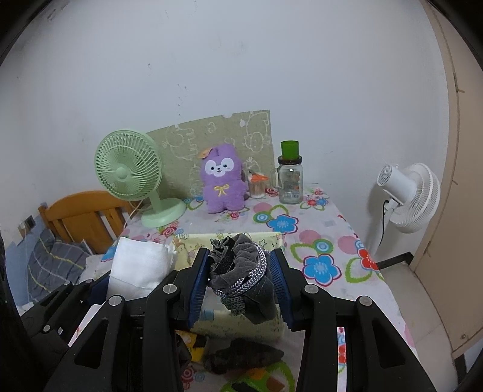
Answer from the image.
### right or left: where does the white cloth @ (141,264) have to go to get to the purple plush @ (225,189)?
right

### Moving the purple plush @ (225,189) so it sits at the white cloth @ (141,264): farther from the camera, or closer to the camera?
closer

### Please state whether the white cloth @ (141,264) is down or up from the purple plush @ (225,189) in the image frame.
down

### Is the purple plush @ (225,189) narrow enough for the robot's fingers, which open to 83 mm?
no

